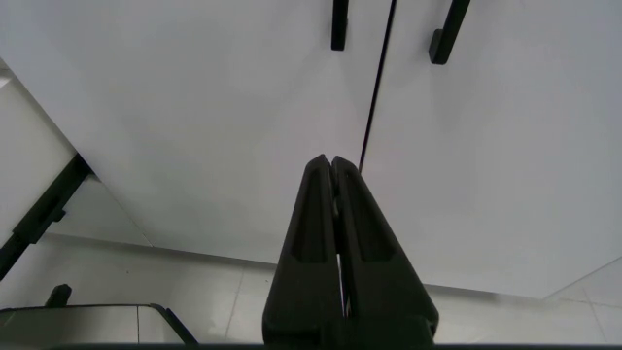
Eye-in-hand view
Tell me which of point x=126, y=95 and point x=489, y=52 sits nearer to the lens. point x=489, y=52
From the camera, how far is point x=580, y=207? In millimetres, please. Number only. 353
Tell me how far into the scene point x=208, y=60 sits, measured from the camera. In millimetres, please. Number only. 259
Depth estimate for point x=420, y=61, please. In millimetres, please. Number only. 239
